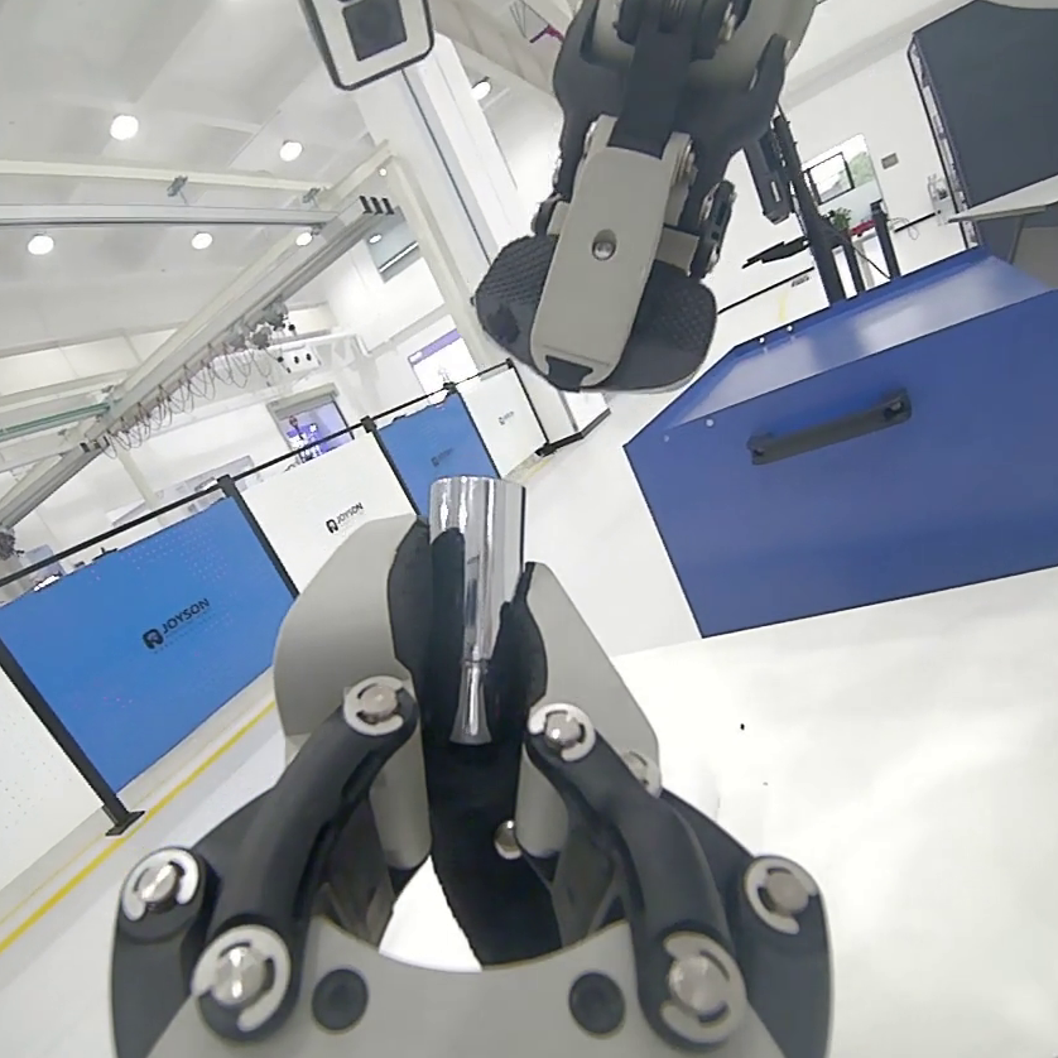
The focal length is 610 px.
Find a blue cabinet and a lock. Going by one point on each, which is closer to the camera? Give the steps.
Blue cabinet: pixel (873, 452), depth ≈ 56.1 cm
Lock: pixel (474, 607), depth ≈ 11.1 cm
Comparison: 11.1 < 56.1
Closer: lock
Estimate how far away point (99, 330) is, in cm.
594.1
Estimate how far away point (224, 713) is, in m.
3.344
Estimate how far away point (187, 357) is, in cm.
625.2
